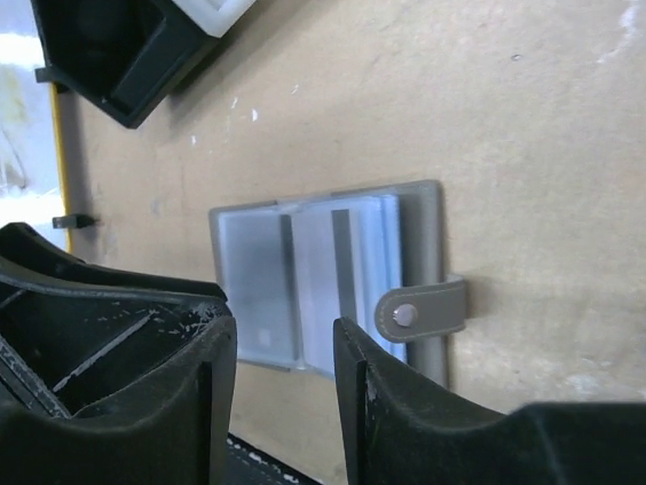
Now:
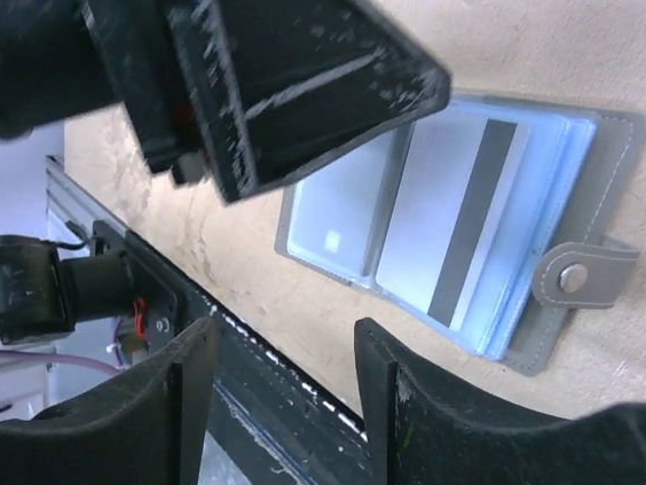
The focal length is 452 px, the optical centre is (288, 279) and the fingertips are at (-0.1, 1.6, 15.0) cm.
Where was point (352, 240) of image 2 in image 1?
[278, 330]
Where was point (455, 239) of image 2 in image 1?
[341, 306]
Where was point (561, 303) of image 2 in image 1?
[408, 337]
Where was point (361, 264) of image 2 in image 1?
[291, 349]
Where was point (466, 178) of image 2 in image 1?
[333, 257]
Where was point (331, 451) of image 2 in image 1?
out of view
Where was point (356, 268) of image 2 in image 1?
[289, 355]
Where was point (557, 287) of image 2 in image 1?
[398, 326]
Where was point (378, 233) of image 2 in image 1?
[294, 318]
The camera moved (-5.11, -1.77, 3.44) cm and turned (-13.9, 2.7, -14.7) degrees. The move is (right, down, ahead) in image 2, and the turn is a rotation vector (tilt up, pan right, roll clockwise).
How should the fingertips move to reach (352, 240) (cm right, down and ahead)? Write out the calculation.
Same point in image 1: (278, 330)
Lens distortion: small
With the camera's turn undone = (278, 330) rotated by (13.9, -2.7, 14.7) degrees = (258, 214)
Parallax in x = 258 - 352 = -94 px
Pixels from centre = 258 - 288 = -30 px
Depth = (focal length * move right - pixels from centre * move ahead) / parallax = (452 * (-5.11) - (-30) * 3.44) / (-94) = (-2309.72 - (-103.2)) / (-94) = -2206.52 / (-94) = 23.5 cm
Right of the camera = (x - centre x) * depth / focal length = (352 - 288) * 23.5 / 452 = 3.3 cm
Down from the camera = (y - centre y) * depth / focal length = (240 - 279) * 23.5 / 452 = -2.0 cm
From the fingertips = (right, down, depth) - fingertips = (3.3, -2.0, 23.5) - (-0.1, 1.6, 15.0) = (3.4, -3.6, 8.5) cm
Is that point where the fingertips would close? no
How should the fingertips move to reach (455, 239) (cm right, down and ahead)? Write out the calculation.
Same point in image 1: (341, 306)
Lens distortion: small
With the camera's turn undone = (341, 306) rotated by (13.9, -2.7, 14.7) degrees = (326, 207)
Parallax in x = 326 - 455 = -129 px
Pixels from centre = 326 - 288 = 38 px
Depth = (focal length * move right - pixels from centre * move ahead) / parallax = (452 * (-5.11) - 38 * 3.44) / (-129) = (-2309.72 - 130.72) / (-129) = -2440.44 / (-129) = 18.9 cm
Right of the camera = (x - centre x) * depth / focal length = (455 - 288) * 18.9 / 452 = 7.0 cm
Down from the camera = (y - centre y) * depth / focal length = (239 - 279) * 18.9 / 452 = -1.7 cm
From the fingertips = (right, down, depth) - fingertips = (7.0, -1.7, 18.9) - (-0.1, 1.6, 15.0) = (7.1, -3.3, 3.9) cm
Is that point where the fingertips would close? no
